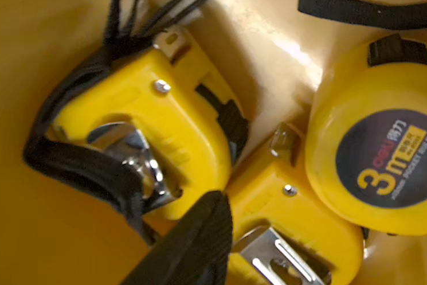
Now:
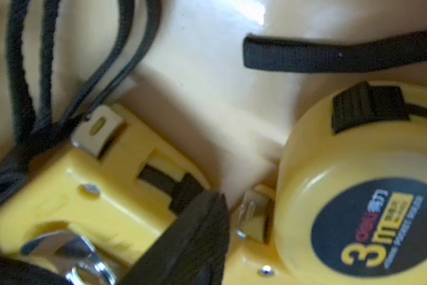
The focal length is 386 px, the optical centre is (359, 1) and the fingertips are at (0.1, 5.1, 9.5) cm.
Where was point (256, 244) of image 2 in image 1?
[285, 164]
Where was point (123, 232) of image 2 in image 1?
[176, 133]
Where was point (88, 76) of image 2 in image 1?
[165, 2]
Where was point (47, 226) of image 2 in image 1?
[115, 117]
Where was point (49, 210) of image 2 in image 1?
[121, 102]
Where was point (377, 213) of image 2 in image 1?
[394, 142]
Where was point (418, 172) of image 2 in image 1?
out of view
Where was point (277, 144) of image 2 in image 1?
[309, 88]
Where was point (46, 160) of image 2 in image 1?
[127, 59]
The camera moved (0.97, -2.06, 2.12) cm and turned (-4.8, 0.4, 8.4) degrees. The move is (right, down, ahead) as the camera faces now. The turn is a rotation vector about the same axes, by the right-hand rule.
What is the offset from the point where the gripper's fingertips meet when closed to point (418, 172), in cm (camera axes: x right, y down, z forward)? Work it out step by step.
Same point in image 1: out of view, so can't triangulate
Depth ≈ 10.0 cm
Right of the camera ≈ 1.5 cm
Down from the camera ≈ 4.1 cm
Offset = (right, down, depth) − fingertips = (1.5, 4.1, 10.0) − (0.1, 5.1, 9.5) = (1.4, -1.0, 0.5) cm
Between the fingers? maybe
